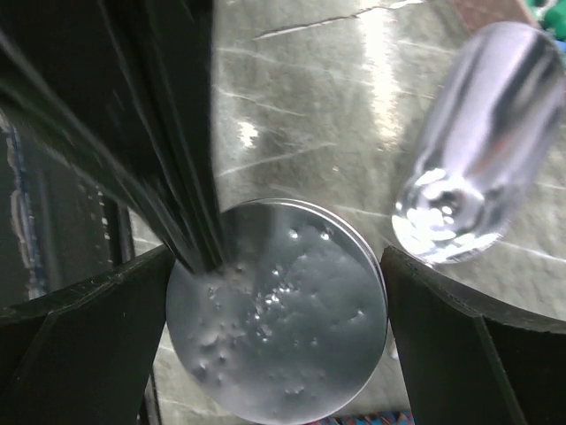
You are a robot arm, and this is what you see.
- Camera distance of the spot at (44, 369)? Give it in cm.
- 7 centimetres.
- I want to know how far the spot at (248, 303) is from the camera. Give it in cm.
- 13 centimetres.
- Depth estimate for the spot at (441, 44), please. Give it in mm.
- 208 millimetres.
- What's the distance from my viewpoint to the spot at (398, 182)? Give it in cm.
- 21 centimetres.
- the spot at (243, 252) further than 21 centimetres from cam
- No.
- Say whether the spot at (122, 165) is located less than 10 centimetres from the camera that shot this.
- Yes.
